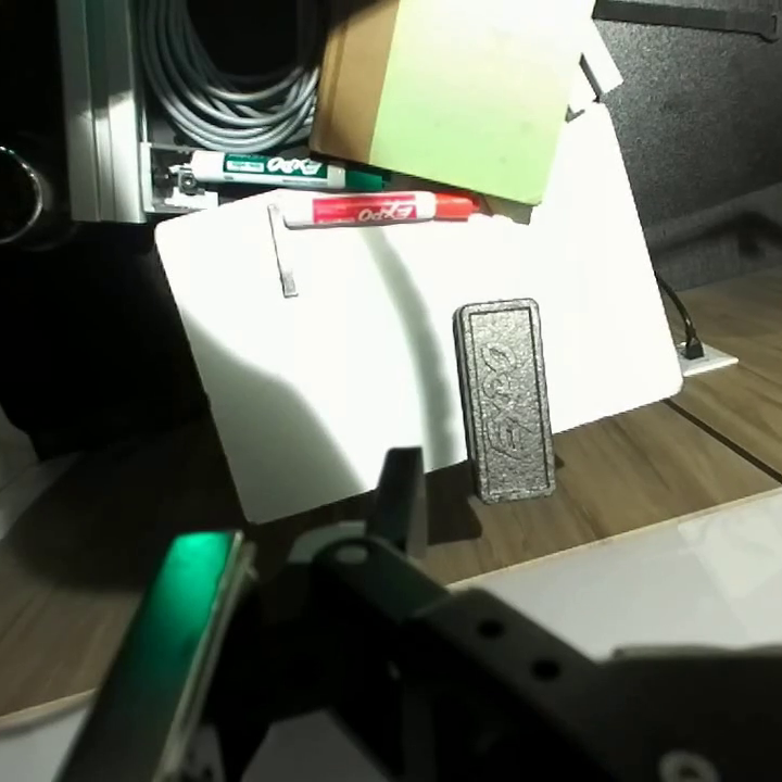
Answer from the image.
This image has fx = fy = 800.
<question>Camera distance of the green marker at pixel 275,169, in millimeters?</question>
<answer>497 mm</answer>
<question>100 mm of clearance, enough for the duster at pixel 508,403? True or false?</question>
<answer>true</answer>
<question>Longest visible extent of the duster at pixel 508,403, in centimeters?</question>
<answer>12.7 cm</answer>
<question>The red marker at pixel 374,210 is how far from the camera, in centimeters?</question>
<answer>49.7 cm</answer>
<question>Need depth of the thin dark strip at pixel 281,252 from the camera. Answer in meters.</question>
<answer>0.499 m</answer>
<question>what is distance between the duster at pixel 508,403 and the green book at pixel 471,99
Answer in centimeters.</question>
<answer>18.8 cm</answer>
